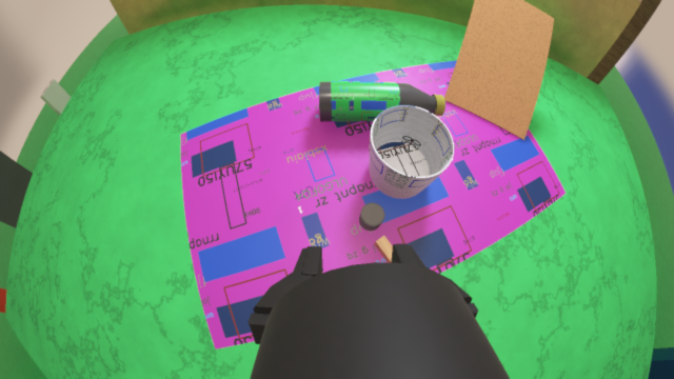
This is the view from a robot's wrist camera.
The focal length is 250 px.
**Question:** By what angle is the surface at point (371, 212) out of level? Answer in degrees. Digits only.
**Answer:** 0

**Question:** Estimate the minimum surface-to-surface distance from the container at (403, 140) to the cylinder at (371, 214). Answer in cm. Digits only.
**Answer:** 2.1

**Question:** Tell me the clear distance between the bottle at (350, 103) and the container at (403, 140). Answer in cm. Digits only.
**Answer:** 2.1

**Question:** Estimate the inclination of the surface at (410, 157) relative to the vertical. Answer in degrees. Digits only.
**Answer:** 90

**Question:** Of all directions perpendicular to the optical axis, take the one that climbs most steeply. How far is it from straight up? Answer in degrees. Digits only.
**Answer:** 67

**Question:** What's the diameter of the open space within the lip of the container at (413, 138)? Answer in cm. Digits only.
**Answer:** 8.6

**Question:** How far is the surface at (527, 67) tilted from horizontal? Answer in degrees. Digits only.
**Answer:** 38

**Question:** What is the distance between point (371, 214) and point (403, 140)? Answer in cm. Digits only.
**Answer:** 11.4

